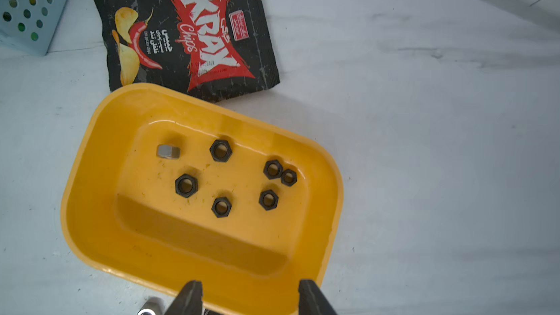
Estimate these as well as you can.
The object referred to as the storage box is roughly 0.244 meters long.
